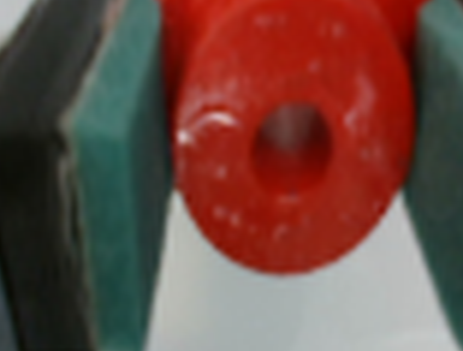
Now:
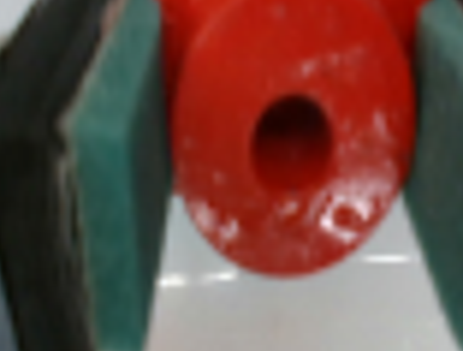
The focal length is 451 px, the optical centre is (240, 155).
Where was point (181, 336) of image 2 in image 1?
out of view
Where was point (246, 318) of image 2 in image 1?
out of view
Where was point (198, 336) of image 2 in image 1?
out of view
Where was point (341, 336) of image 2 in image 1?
out of view
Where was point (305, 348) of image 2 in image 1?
out of view
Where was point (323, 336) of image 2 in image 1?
out of view
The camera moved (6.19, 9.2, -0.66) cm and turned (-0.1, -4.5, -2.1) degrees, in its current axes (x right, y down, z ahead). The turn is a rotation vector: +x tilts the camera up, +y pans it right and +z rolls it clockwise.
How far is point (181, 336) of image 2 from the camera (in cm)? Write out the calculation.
In image 1: out of view, so can't triangulate
Estimated depth ≈ 39.9 cm
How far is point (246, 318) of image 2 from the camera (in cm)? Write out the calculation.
In image 1: out of view, so can't triangulate
Estimated depth ≈ 39.0 cm
